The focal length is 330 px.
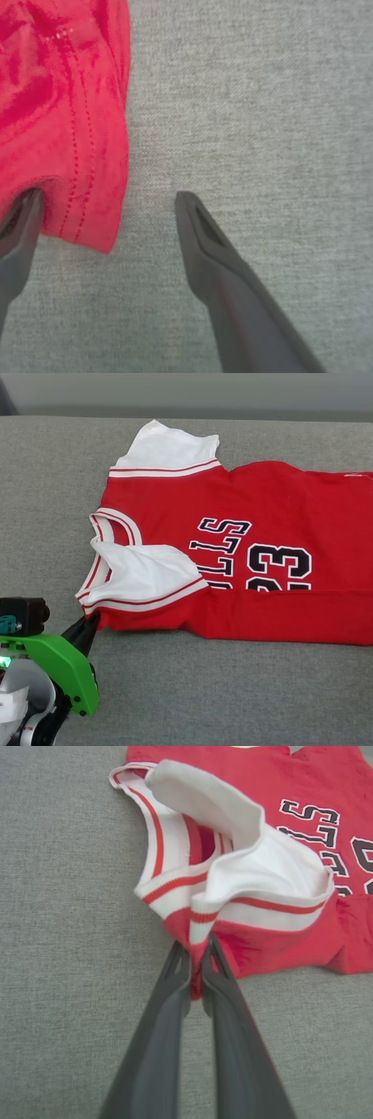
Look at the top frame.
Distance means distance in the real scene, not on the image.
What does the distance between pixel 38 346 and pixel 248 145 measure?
0.102 metres

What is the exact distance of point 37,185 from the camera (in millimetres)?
94

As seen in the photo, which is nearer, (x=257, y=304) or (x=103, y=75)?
(x=257, y=304)

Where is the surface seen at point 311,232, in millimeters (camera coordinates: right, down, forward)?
(40, 15, 126)

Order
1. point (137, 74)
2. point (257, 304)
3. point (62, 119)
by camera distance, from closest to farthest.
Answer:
point (257, 304) < point (62, 119) < point (137, 74)

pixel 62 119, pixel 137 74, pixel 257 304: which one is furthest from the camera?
pixel 137 74

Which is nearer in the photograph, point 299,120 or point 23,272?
point 23,272

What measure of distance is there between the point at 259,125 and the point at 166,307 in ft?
0.230

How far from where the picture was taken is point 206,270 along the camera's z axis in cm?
8.4

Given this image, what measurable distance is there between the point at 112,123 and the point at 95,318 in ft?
0.225

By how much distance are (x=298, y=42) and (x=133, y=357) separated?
4.88 inches

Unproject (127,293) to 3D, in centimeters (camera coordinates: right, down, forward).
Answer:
(-2.1, 3.7, 11.7)

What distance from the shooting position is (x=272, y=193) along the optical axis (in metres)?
0.124

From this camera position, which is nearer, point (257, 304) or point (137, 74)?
point (257, 304)

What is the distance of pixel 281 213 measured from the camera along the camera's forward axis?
0.408 ft

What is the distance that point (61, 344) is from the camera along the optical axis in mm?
114

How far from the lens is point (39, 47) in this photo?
0.098m

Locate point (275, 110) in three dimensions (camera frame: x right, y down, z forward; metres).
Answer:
(0.029, -0.026, 0.125)

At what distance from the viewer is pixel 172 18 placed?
121mm

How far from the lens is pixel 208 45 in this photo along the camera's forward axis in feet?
0.401

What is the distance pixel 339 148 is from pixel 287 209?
27 millimetres

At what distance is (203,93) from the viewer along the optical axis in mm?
121
